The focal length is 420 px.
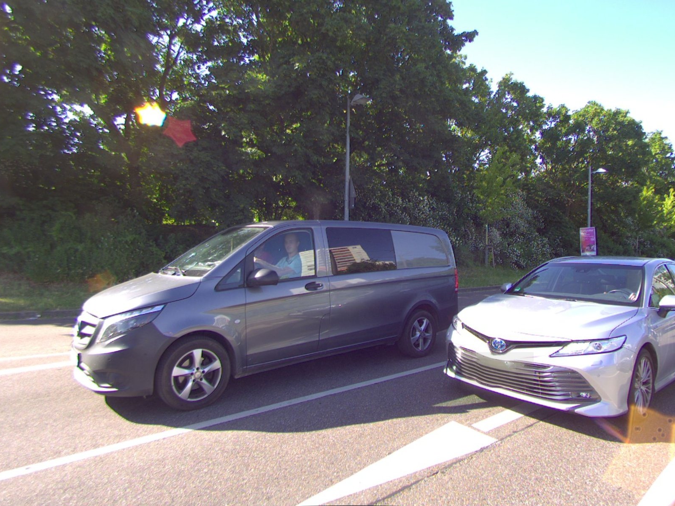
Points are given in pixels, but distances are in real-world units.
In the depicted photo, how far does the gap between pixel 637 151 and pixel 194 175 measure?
2798cm

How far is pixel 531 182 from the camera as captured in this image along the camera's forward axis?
29431 mm

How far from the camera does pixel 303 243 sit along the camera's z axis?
17.2ft

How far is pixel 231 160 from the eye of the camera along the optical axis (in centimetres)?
1350

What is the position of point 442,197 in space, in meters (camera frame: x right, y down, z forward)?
(6.23, -3.13, 24.54)

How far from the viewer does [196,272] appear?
428 centimetres

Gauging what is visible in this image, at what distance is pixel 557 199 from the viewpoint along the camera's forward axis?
31.6m

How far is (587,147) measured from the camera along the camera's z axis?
85.7 ft

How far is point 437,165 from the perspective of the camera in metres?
16.5

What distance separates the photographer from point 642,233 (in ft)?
131

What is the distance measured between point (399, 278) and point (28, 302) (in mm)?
8919

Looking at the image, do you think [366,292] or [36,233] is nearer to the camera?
[366,292]

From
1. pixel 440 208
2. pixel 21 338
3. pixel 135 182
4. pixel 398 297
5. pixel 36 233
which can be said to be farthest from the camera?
pixel 440 208

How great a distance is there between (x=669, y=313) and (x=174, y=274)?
4.98 m

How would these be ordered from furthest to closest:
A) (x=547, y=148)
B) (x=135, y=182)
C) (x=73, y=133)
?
(x=547, y=148) → (x=135, y=182) → (x=73, y=133)

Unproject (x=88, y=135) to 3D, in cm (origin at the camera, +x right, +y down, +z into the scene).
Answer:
(-664, -302, 1146)

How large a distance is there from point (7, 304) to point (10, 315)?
0.70 meters

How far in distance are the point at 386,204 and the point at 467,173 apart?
1115cm

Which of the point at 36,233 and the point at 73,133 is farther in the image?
the point at 36,233

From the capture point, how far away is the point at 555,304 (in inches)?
167

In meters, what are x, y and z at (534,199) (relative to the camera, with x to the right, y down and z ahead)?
(13.81, -3.59, 28.74)

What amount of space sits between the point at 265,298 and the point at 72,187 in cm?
1328

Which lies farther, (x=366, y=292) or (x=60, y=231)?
(x=60, y=231)
